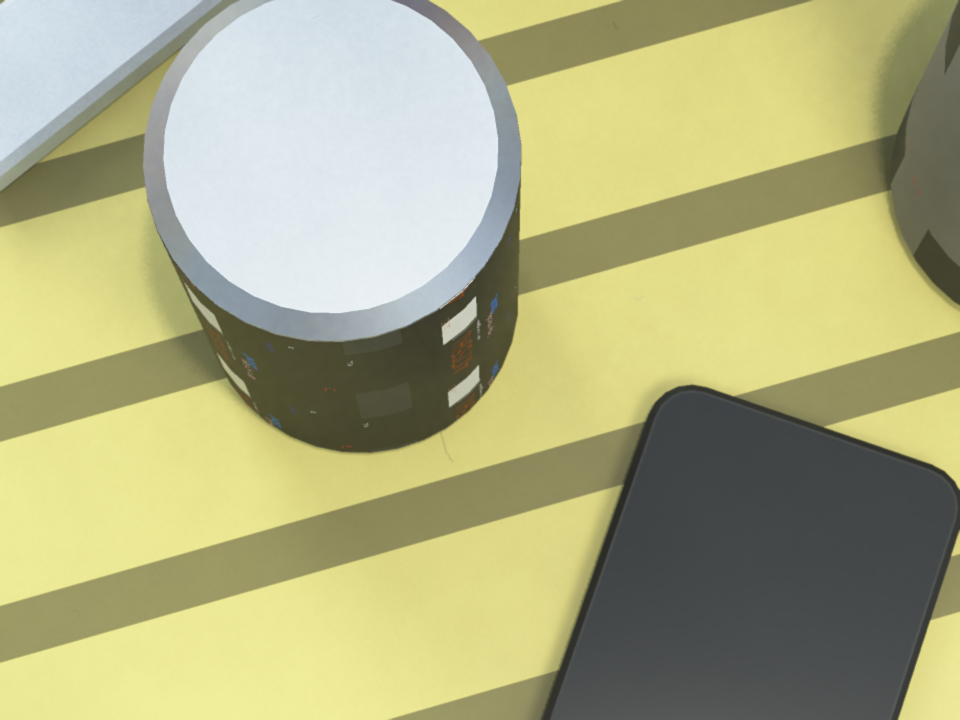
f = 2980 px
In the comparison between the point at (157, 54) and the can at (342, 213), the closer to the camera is the can at (342, 213).
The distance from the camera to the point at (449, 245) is 512 mm.
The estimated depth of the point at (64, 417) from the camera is 630 mm.
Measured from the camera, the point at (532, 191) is 639 mm away.
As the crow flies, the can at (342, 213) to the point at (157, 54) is 138 mm.
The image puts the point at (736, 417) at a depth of 621 mm.
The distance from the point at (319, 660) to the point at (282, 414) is 56 mm.
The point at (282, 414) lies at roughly 598 mm from the camera.
